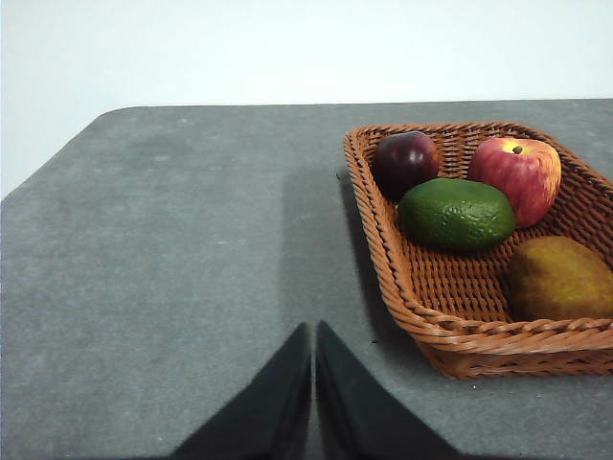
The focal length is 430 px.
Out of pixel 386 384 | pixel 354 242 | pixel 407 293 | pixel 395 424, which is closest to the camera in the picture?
pixel 395 424

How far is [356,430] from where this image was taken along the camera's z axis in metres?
0.072

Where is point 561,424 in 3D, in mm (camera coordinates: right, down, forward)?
(130, 102, 229)

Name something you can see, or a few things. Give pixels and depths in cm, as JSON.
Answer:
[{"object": "golden fruit", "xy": [559, 279], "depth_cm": 25.0}, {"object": "worktop", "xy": [172, 249], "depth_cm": 35.8}]

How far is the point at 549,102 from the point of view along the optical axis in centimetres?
70.6

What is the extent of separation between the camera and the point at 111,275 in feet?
1.079

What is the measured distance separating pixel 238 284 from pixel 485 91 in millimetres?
569

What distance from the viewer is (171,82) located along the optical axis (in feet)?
2.175

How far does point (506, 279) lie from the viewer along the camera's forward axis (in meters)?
0.312

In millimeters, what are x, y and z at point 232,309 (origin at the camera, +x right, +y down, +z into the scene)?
(-56, 54, 300)

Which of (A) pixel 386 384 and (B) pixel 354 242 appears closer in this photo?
(A) pixel 386 384

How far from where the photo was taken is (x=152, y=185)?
45.4 centimetres

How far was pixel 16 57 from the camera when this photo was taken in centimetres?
62.8

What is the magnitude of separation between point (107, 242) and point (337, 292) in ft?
0.655

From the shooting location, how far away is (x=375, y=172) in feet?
1.312

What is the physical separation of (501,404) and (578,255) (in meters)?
0.101

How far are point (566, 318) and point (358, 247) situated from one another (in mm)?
162

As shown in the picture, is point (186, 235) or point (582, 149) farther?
point (582, 149)
